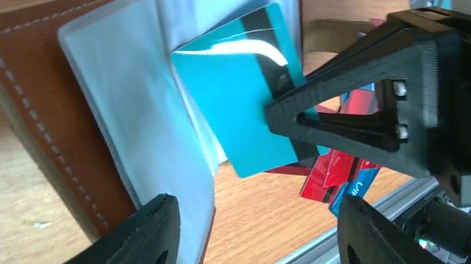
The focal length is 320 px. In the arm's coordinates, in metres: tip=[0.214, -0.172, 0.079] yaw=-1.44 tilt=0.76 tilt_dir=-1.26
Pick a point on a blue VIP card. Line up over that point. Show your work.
Blue VIP card: pixel (241, 65)
Going straight down, the gripper lands at: (163, 143)
Gap right in the picture ~ 0.039 m
Gap up in the picture ~ 0.030 m
Picture right, in the arm's axes = (cos(yaw), sin(yaw)) = (cos(-1.44), sin(-1.44)) = (0.130, -0.991)
Picture up, in the arm's axes = (-sin(yaw), cos(yaw)) = (0.991, 0.130)
Move = gap right * picture right + gap up * picture up = 0.039 * (0.130, -0.991) + 0.030 * (0.991, 0.130) = (0.035, -0.035) m
New position = tip + move = (0.214, -0.172) + (0.035, -0.035) = (0.249, -0.207) m
Length of the move = sqrt(0.035**2 + (-0.035)**2) = 0.049 m
Already lined up (within 0.02 m)? 0.049 >= 0.02, so no
